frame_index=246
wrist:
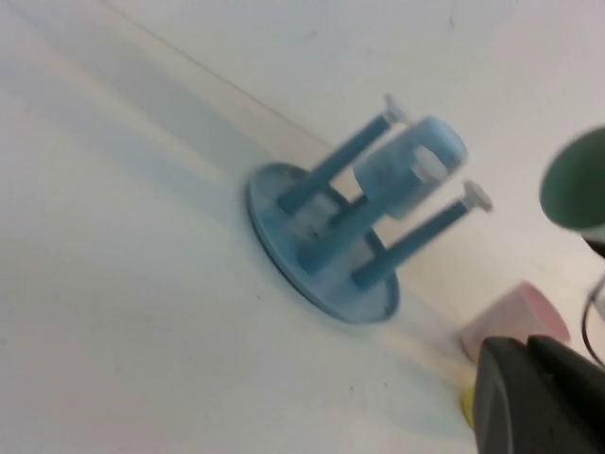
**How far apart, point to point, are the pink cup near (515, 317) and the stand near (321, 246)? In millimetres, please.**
234 millimetres

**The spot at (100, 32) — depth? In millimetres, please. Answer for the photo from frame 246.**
531 millimetres

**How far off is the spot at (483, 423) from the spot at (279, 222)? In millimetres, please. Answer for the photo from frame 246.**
420 millimetres

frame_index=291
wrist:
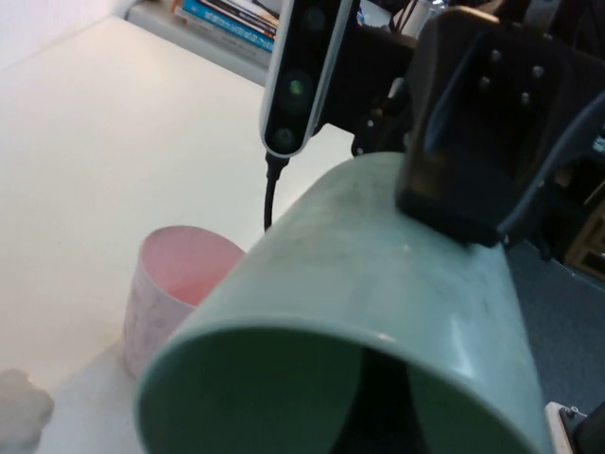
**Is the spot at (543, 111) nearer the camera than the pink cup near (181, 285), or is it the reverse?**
the spot at (543, 111)

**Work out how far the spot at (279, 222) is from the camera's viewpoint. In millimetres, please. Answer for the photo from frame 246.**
524 millimetres

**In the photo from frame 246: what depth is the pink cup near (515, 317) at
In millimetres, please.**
587 millimetres

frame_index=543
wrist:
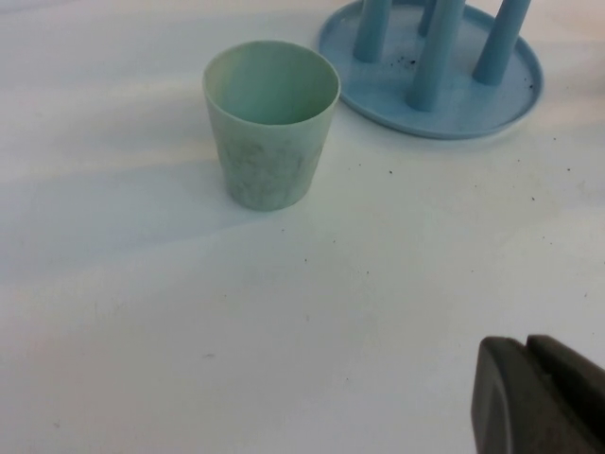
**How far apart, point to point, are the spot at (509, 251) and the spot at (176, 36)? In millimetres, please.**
341 millimetres

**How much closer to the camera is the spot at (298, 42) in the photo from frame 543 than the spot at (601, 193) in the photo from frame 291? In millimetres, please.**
1925 millimetres

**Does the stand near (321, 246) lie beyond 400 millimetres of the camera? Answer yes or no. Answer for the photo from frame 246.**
yes

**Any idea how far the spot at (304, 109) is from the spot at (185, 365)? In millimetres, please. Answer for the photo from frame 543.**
177 millimetres

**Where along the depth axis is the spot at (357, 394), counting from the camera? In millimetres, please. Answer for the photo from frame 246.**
444 millimetres

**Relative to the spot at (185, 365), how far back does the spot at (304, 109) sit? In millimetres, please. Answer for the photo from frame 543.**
56 millimetres

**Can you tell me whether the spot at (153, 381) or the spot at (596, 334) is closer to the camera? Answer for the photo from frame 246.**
the spot at (153, 381)

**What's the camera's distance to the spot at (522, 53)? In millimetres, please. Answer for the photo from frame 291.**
161 millimetres

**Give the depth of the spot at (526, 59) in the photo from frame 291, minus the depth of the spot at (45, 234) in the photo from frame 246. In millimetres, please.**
-171 millimetres

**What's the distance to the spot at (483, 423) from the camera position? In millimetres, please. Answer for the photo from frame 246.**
110 millimetres

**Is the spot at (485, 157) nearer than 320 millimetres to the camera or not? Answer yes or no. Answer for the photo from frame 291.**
yes

